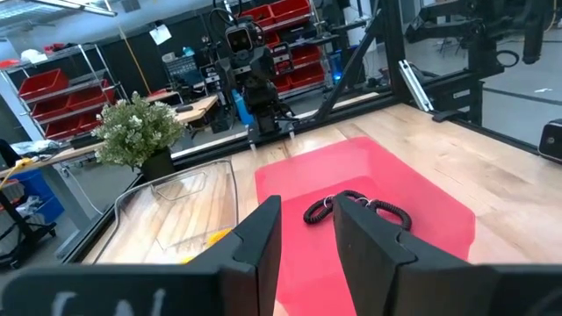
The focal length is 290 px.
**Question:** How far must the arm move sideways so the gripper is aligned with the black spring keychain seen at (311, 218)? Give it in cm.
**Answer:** 2.9cm to the right

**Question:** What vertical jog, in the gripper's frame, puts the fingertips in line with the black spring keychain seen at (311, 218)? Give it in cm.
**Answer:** 16.1cm down

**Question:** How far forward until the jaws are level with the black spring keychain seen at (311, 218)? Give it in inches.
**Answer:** 10.2in

